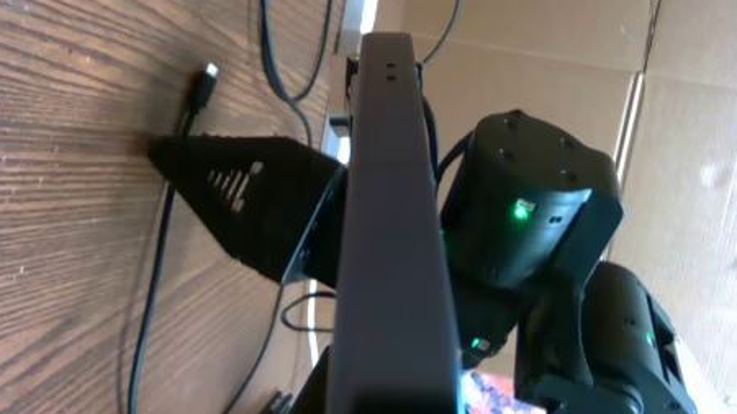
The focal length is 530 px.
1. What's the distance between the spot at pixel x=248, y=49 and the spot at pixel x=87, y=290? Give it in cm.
19.9 cm
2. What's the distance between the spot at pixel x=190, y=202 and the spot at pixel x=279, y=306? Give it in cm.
31.3 cm
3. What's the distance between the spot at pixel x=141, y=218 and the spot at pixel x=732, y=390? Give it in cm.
107.4 cm
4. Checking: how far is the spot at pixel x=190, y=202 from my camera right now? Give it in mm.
279 mm
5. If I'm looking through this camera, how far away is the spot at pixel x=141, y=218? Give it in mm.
298 mm
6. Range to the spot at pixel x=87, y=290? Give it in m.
0.267 m
